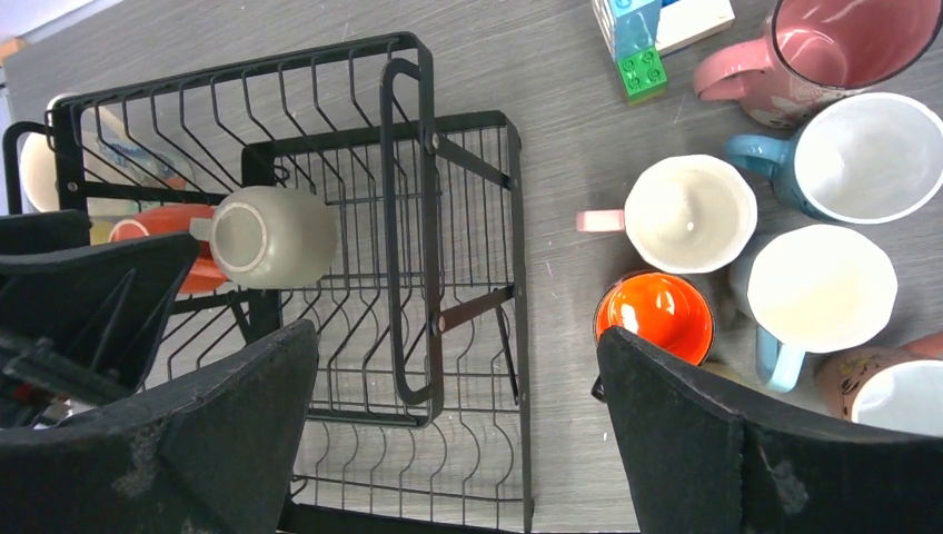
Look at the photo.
### A person stands across from the camera looking straight at it. To that person, is the pink flowered cup near (x=836, y=45) on the left or right side of the orange cup near (x=165, y=219)? Format: JSON
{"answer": "left"}

### Should a rope on the pink flowered cup near (x=836, y=45) be pulled leftwards to centre it in the frame? Format: JSON
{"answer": "yes"}

### For the orange cup near (x=165, y=219) to be kept by the crop, which half of the frame should be trimmed off, right or left? Format: JSON
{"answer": "right"}

